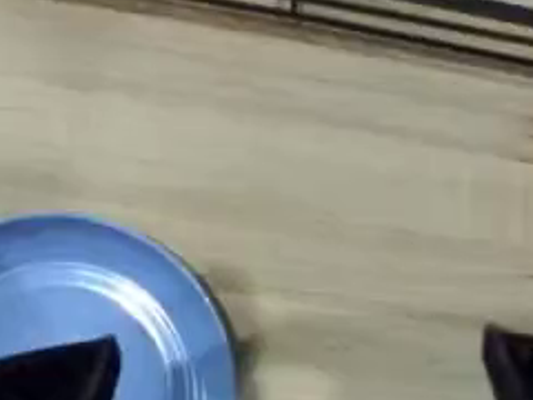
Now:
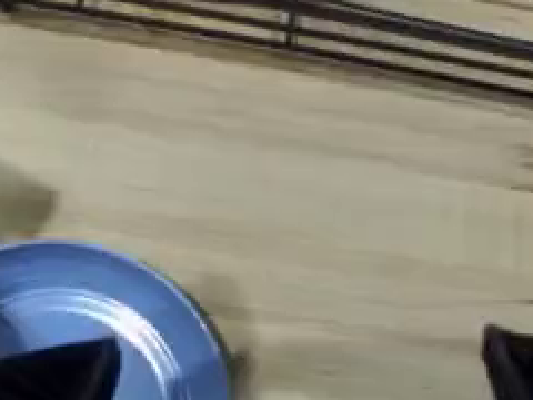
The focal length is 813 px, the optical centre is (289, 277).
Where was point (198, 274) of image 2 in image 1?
[202, 247]
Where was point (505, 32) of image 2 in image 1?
[515, 0]
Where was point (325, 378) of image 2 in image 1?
[330, 354]
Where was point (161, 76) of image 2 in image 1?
[163, 46]
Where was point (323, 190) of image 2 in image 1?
[328, 162]
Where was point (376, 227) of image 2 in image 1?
[382, 201]
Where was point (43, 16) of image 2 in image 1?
out of view
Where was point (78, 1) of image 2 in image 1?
out of view
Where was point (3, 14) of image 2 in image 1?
out of view
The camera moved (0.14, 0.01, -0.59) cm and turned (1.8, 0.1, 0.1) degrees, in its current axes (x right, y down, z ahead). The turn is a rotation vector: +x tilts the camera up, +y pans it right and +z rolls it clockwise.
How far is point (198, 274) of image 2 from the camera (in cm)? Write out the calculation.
In image 1: (202, 247)
Lens distortion: small
Without the rotation = (202, 247) rotated by (-1.8, -0.1, -0.1) degrees = (201, 273)
Disparity in x = 201 − 198 = 3 px, too small to triangulate
Depth ≈ 42.4 cm
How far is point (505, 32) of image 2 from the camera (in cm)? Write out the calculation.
In image 1: (515, 0)
Lens distortion: small
Without the rotation = (515, 0) rotated by (-1.8, -0.1, -0.1) degrees = (511, 28)
Disparity in x = 511 − 505 = 6 px, too small to triangulate
Depth ≈ 45.3 cm
